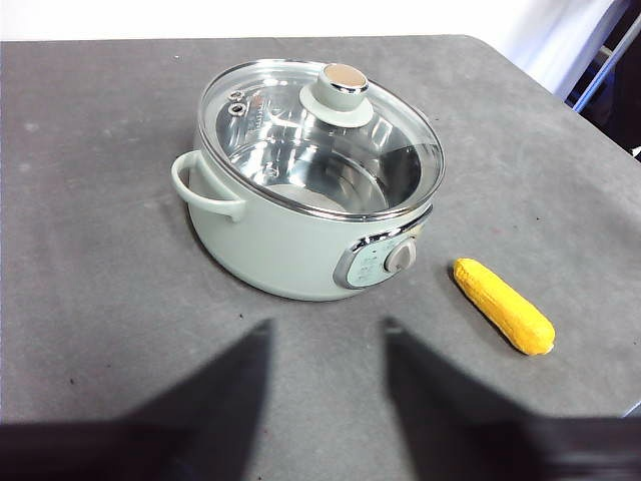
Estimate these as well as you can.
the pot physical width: 21.8 centimetres.
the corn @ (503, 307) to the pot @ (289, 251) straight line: 24.6 centimetres.
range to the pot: 38.8 centimetres.
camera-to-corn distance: 48.3 centimetres.
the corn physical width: 4.4 centimetres.
